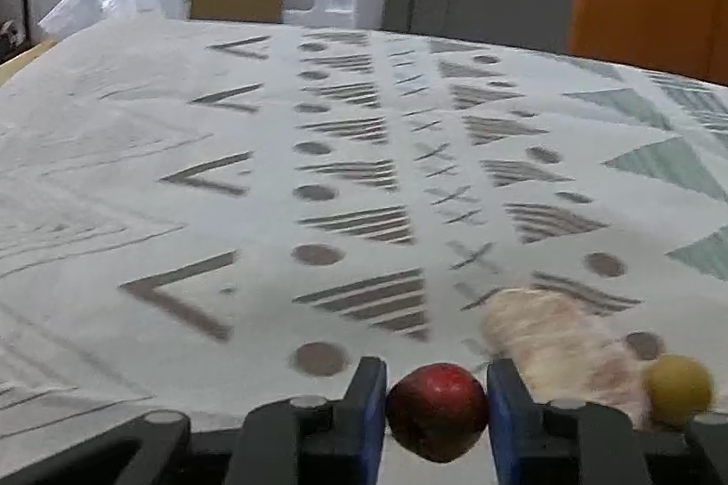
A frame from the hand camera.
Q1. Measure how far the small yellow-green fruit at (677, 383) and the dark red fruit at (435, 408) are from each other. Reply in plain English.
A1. Measured in 3D, the distance from the small yellow-green fruit at (677, 383) to the dark red fruit at (435, 408) is 5 in.

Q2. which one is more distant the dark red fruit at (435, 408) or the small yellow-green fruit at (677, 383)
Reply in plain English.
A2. Of the dark red fruit at (435, 408) and the small yellow-green fruit at (677, 383), the more distant from the viewpoint is the small yellow-green fruit.

